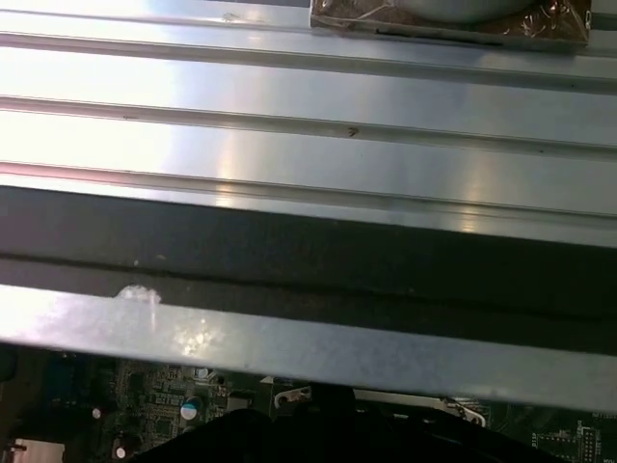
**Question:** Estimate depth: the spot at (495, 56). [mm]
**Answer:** 227

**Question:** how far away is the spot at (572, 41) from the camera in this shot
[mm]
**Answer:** 218

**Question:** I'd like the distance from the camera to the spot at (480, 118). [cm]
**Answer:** 22.2

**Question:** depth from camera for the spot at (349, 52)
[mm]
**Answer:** 226

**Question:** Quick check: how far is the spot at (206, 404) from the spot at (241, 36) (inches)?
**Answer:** 8.2

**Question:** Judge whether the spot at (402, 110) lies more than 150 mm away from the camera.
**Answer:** Yes.

